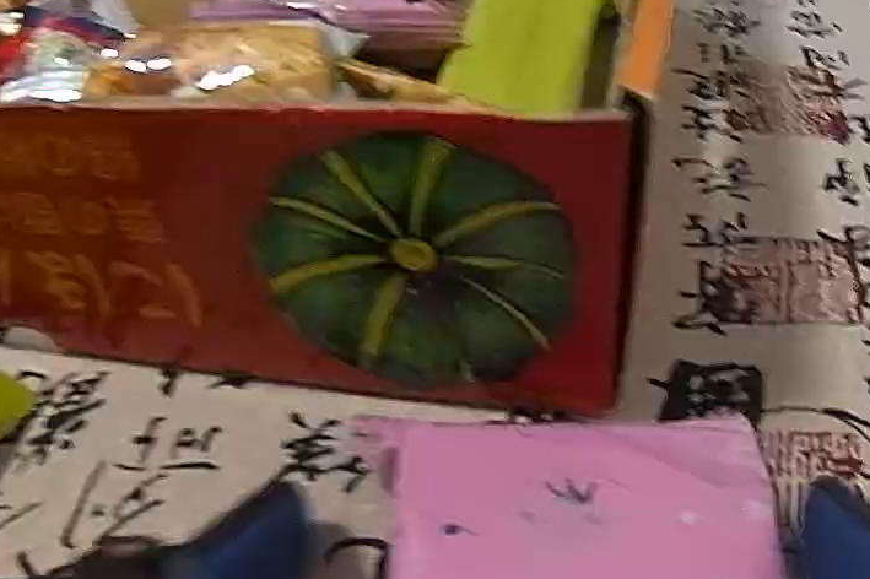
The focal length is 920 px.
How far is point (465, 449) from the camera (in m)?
0.136
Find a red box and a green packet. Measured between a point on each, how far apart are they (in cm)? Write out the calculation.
Red box: pixel (125, 233), depth ≈ 16.1 cm
Green packet: pixel (530, 31), depth ≈ 25.0 cm
Gap across the image ≈ 9.7 cm
Depth gap = 25.0 - 16.1 = 8.9 cm
Total distance = sqrt(gap across the image^2 + depth gap^2) = sqrt(9.7^2 + 8.9^2) = 13.2 cm
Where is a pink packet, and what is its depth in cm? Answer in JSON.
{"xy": [585, 577], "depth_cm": 11.9}
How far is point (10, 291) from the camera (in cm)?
17.9
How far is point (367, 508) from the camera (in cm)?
16.4
